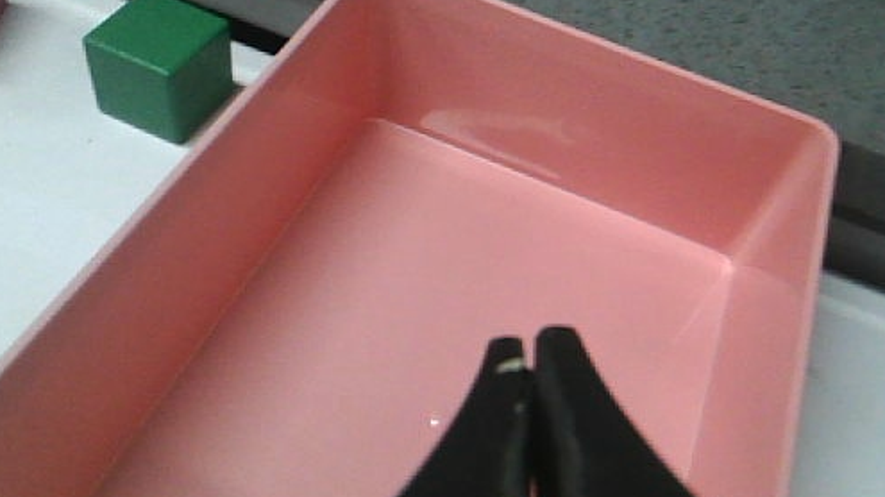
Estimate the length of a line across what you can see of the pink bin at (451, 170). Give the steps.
Real size ≈ 26.3 cm
Opposite edges: (74, 284), (816, 284)
Size in the image = 816 − 74 = 742 px
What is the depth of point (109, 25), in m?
0.429
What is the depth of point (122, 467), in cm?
33.3
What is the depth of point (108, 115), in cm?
45.7
